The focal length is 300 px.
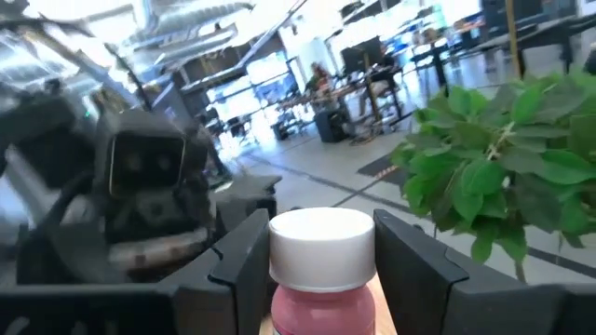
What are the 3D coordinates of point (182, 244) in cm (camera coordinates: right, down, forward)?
(-7.0, 4.6, 18.7)

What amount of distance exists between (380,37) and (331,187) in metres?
2.65

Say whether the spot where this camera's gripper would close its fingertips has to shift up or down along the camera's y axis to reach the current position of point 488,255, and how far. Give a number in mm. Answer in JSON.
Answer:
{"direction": "down", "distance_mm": 68}

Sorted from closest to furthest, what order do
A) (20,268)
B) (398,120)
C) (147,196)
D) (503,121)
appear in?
(20,268) → (147,196) → (503,121) → (398,120)

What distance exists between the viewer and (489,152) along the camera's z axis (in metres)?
0.23

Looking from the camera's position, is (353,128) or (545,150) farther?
(353,128)

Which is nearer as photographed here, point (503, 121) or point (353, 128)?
point (503, 121)

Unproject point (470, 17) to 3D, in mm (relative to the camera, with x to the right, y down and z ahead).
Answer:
(2133, -1864, 3647)

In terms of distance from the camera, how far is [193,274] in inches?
2.40

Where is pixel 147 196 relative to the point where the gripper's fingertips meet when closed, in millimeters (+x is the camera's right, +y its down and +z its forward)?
(-102, -2, 76)

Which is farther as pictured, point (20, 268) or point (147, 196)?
point (147, 196)

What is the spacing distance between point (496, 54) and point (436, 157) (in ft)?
13.50

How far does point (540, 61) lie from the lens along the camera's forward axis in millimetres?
2767

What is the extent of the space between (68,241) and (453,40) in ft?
15.30

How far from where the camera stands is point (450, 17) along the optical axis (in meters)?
3.87

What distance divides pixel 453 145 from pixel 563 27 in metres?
3.38

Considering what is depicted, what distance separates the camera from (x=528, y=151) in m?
0.22

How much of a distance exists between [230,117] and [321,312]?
5.81 meters

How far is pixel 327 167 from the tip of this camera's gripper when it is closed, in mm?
4155

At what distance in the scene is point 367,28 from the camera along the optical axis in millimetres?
4805

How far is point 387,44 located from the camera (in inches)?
182.07

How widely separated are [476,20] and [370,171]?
7.315 ft

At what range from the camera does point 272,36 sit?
18.070 feet

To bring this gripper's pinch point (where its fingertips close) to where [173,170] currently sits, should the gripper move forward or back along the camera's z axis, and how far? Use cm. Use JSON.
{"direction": "forward", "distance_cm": 8.5}

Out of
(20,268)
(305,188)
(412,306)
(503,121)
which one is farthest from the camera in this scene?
(305,188)

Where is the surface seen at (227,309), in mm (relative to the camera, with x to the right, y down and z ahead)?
(-13, 26, 57)

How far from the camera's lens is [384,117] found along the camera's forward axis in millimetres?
4830
